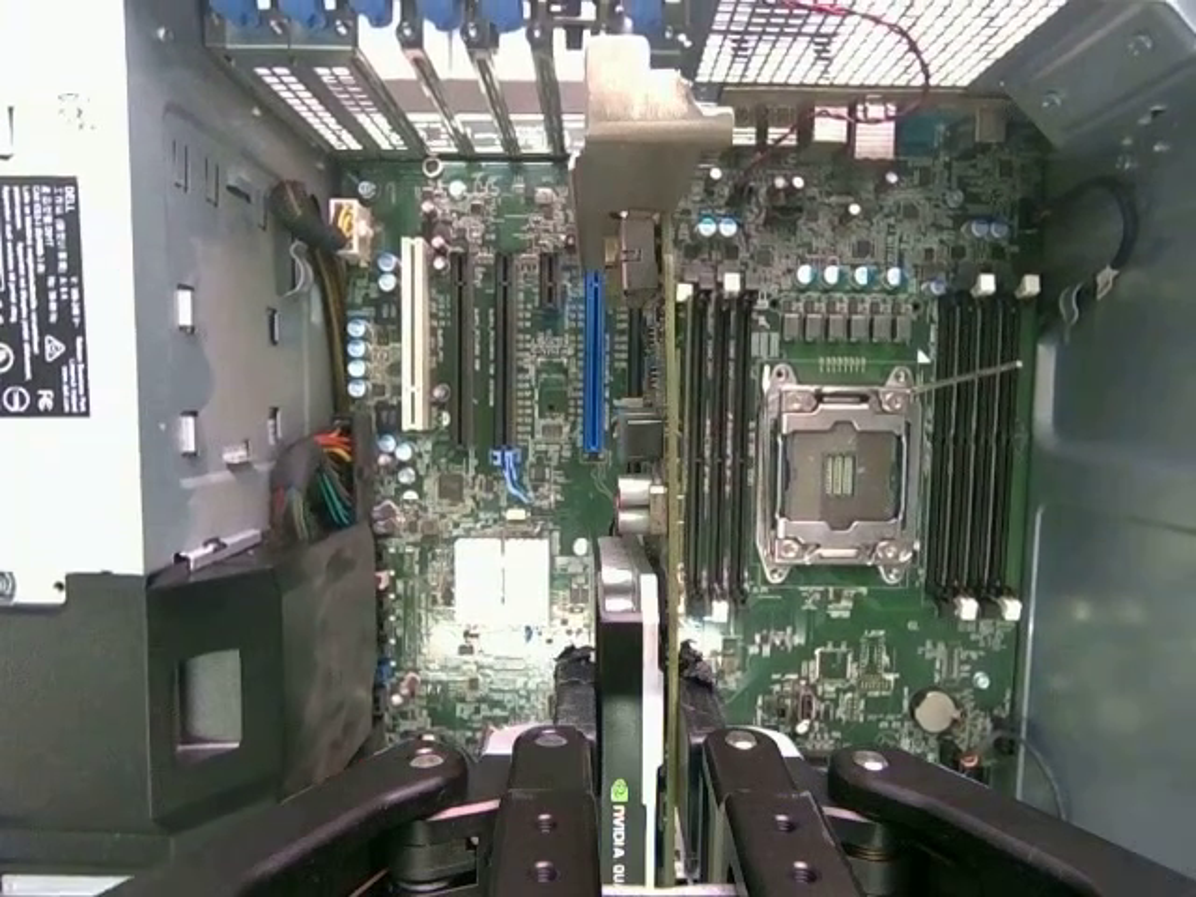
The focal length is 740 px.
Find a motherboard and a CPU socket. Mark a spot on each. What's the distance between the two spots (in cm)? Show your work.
Motherboard: pixel (856, 290), depth ≈ 33.9 cm
CPU socket: pixel (836, 447), depth ≈ 34.3 cm
Offset across the image ≈ 7.3 cm
Depth offset = 34.3 − 33.9 = 0.4 cm
Total distance = √(offset across the image² + depth offset²) = √(7.3² + 0.4²) = 7.3 cm
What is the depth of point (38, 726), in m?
0.205
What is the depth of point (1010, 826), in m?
0.083
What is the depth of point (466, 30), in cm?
22.6
